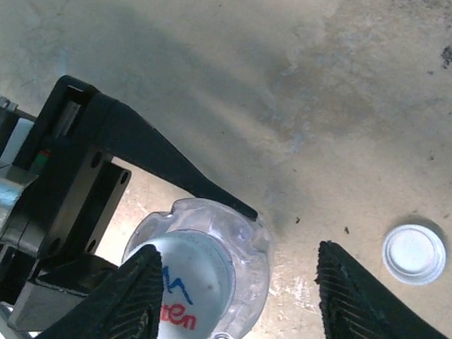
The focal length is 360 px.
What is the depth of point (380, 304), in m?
0.062
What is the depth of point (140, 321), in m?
0.079
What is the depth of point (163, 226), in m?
0.136
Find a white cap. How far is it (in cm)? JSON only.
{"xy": [414, 252], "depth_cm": 25.4}
